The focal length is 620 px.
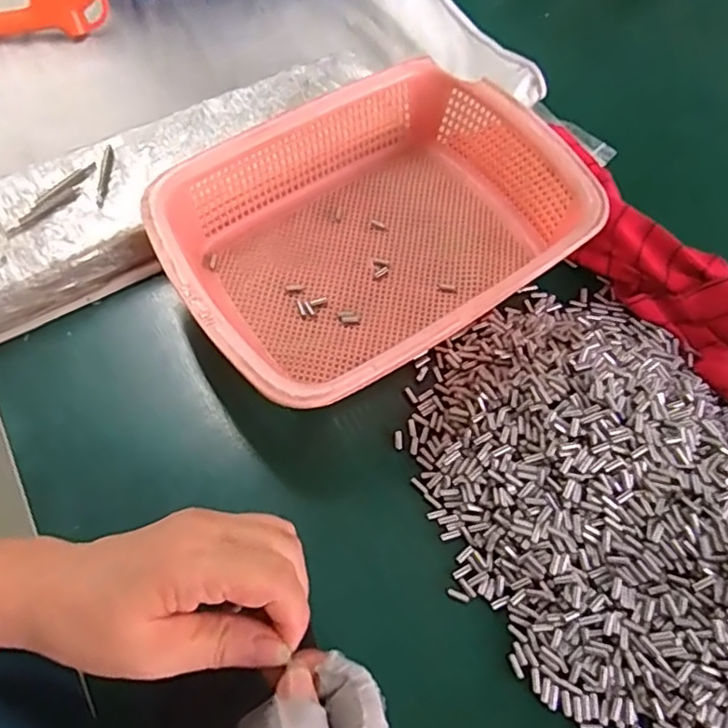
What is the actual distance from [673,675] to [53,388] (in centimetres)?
43.1

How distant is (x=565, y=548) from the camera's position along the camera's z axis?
38.7 cm

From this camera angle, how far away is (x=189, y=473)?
1.355ft

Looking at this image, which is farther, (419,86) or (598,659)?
(419,86)

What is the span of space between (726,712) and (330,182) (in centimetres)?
46.0

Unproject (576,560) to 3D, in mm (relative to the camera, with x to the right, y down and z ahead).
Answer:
(133, 123, 386)

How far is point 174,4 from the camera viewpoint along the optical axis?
0.637m

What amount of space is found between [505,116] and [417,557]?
13.46 inches

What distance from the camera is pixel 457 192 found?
0.527 meters

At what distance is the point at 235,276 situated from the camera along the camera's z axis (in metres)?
0.483

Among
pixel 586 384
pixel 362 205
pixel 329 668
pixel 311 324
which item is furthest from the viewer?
pixel 362 205

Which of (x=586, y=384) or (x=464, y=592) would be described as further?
(x=586, y=384)

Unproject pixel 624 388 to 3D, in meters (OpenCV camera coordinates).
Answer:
(0.179, 0.017, 0.425)

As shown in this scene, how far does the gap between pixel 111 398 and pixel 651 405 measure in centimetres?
37.1

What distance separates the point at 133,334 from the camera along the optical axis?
45.9cm

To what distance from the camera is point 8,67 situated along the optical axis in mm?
585

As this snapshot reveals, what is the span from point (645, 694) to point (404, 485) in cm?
18.4

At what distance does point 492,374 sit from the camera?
445 millimetres

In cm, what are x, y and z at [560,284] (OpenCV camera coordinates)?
(15.9, -6.4, 49.9)

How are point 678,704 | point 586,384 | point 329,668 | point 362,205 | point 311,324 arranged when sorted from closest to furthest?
point 329,668 < point 678,704 < point 586,384 < point 311,324 < point 362,205

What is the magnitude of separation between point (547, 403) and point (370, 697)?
224 mm

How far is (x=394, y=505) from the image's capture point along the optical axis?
41.3 centimetres

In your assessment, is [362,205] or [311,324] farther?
[362,205]
